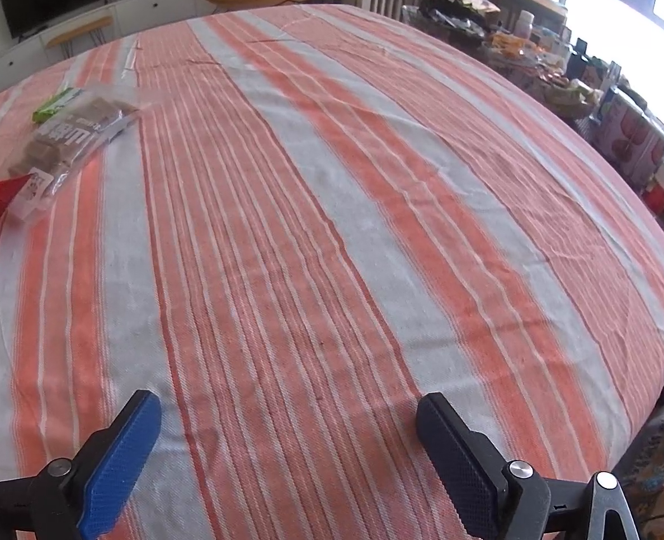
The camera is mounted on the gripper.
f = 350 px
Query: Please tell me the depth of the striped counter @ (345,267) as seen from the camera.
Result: 14.9 centimetres
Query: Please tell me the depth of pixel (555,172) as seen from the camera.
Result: 22.9 centimetres
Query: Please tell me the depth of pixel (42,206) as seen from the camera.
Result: 15.3 centimetres
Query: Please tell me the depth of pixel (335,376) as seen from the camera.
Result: 12.0 centimetres
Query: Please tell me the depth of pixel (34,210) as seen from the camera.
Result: 15.1 centimetres
